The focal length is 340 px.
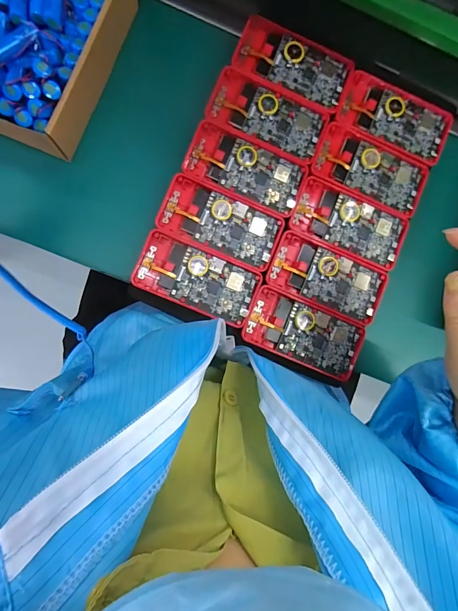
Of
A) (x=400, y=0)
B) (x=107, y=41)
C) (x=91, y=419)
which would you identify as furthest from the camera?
(x=107, y=41)

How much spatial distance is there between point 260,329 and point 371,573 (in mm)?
222

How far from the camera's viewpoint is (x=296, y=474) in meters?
0.186

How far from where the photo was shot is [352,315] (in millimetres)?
357

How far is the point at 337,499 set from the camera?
6.88 inches

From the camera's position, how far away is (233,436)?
22.6cm

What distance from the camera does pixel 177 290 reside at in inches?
13.39

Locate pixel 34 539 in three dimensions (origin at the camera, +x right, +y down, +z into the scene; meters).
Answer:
(-0.076, 0.091, 0.131)

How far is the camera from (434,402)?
0.834 feet

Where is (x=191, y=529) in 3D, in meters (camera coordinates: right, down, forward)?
(-0.019, 0.116, 0.175)

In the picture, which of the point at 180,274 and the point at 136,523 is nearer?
the point at 136,523

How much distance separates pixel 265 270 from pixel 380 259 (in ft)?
0.415

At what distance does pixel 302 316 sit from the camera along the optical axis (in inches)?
13.79

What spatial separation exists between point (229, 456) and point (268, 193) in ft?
0.847

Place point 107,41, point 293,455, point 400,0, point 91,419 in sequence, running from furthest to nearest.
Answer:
point 107,41 > point 400,0 > point 91,419 > point 293,455

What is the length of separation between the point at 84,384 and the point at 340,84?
1.284ft

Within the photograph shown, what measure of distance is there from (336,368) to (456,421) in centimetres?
11.7

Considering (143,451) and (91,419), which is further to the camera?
(91,419)

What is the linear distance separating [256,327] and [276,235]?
99mm

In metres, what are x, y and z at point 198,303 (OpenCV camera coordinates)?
(-0.031, -0.002, 0.342)

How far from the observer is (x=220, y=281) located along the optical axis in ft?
1.135

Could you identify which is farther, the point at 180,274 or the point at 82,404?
the point at 180,274

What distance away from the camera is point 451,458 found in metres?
0.234
